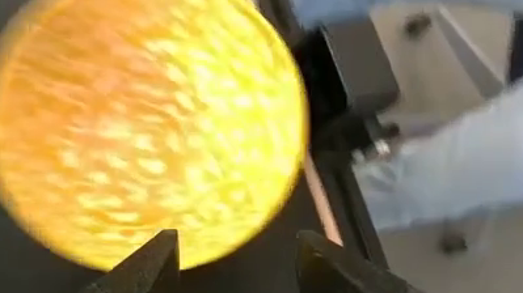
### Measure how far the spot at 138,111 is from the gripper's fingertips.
About 121 mm.

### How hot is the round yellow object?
I can't tell its temperature from the photo.

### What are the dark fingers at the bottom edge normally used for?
Gripping objects

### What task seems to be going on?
Unclear, perhaps handling the round yellow object

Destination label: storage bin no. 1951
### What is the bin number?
The bin number is 1951.

